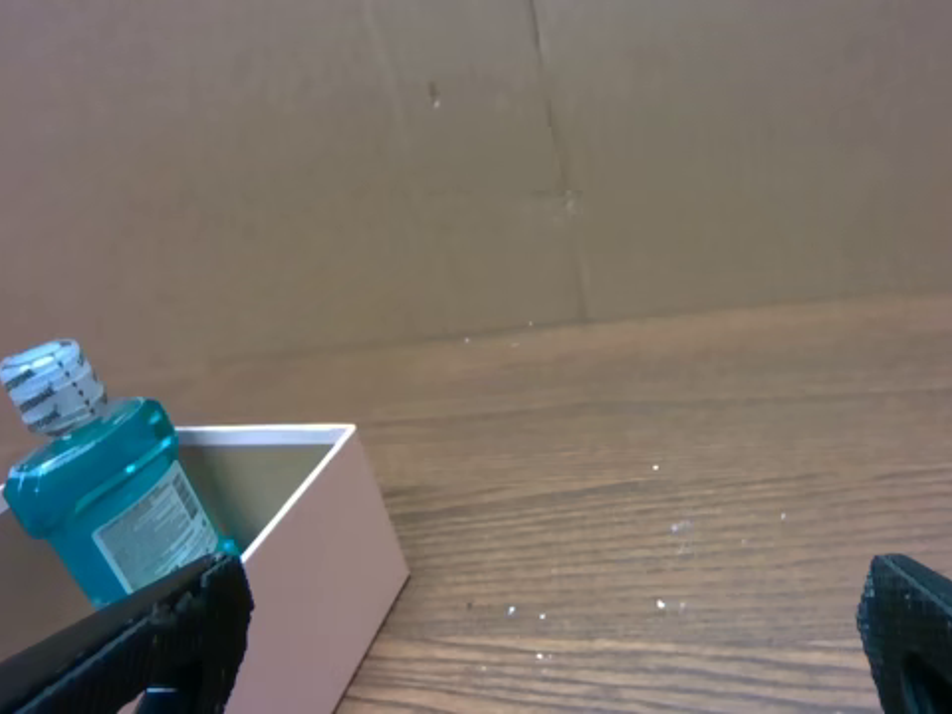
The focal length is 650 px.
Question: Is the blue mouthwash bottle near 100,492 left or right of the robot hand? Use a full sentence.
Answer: The side of the gripper that the blue mouthwash bottle near 100,492 is on is the left.

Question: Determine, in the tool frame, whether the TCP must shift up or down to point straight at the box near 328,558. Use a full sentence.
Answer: In the gripper's frame, pointing straight at the box near 328,558 requires the gripper to move down.

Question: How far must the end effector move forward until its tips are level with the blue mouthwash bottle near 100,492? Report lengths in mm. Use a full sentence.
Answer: The forward distance from the fingertips along the tool axis to the blue mouthwash bottle near 100,492 is 165mm.

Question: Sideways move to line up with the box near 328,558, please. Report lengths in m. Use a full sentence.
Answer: Seen from the wrist camera, the box near 328,558 is offset from the fingertips by 0.100m left.

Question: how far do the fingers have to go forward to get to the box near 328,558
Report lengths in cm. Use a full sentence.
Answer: Along the gripper's pointing direction, the box near 328,558 lies ahead of the fingertips by 15.6cm.

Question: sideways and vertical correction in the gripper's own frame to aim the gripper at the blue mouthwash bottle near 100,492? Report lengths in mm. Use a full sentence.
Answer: To center the blue mouthwash bottle near 100,492 on the tool axis, the gripper moves 204mm left and 107mm down.

